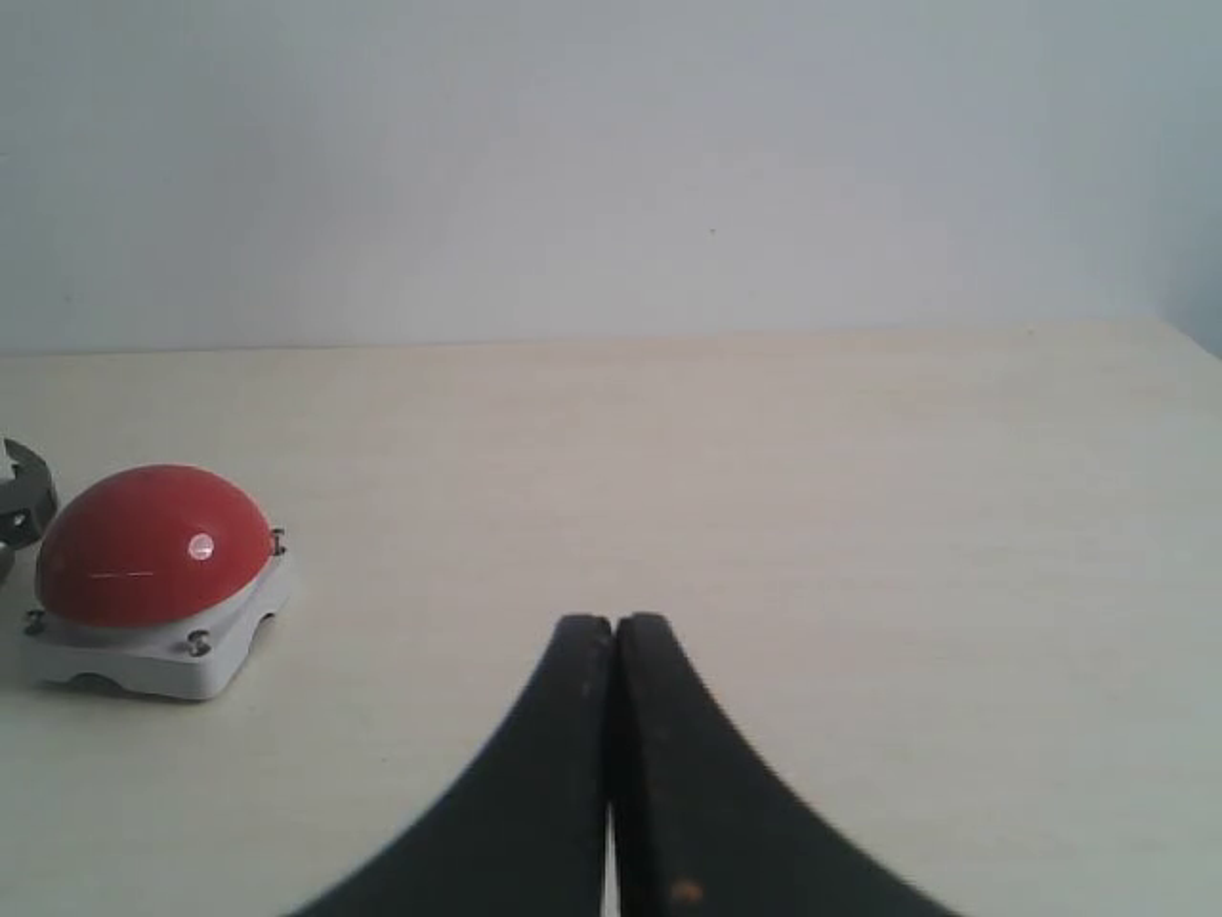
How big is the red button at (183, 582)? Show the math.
True span ≈ 10.4 cm
Endpoints: (37, 564), (287, 596)
Span in pixels = sqrt((287 - 37)^2 + (596 - 564)^2) = 252 px
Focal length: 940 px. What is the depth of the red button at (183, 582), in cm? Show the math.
Depth = focal length * true span / span in pixels = 940 * 10.4 / 252 = 38.8 cm
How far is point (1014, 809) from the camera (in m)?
0.338
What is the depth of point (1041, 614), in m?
0.427
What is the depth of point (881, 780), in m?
0.351
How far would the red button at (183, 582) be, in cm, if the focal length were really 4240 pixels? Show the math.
Depth = focal length * true span / span in pixels = 4240 * 10.4 / 252 = 175.0 cm
